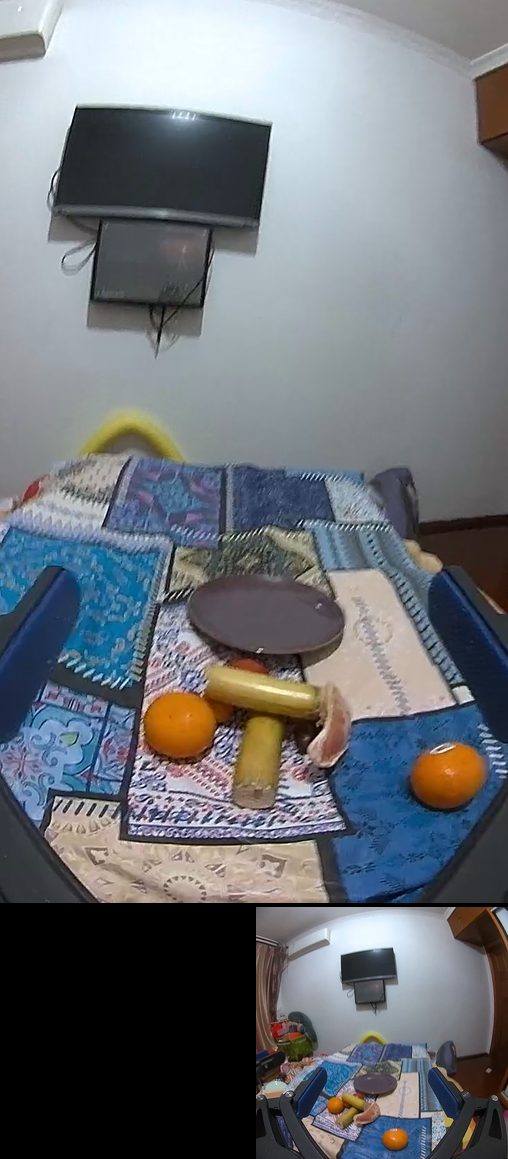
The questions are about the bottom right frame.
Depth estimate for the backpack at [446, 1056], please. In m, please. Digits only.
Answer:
1.374
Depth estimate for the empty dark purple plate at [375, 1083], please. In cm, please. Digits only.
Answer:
50.7
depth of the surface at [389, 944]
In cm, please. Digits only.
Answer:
133.7
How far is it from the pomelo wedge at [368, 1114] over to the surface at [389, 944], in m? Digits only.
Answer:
1.806
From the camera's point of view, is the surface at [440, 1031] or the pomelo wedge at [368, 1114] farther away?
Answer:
surface at [440, 1031]
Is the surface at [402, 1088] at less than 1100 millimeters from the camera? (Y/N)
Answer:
Y
